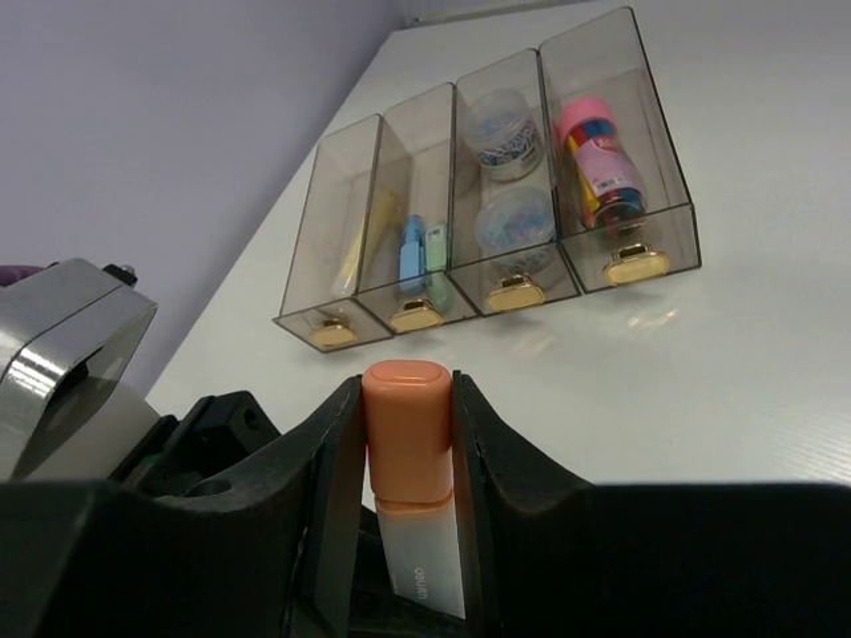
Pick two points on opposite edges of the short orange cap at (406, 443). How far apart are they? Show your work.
Real size: about 4.0 cm
Opposite edges: (405, 360), (407, 501)
Size in pixels = sqrt((407 - 405)^2 + (501 - 360)^2) = 141 px
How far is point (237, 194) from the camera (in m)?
0.640
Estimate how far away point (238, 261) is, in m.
0.633
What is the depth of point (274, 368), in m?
0.504
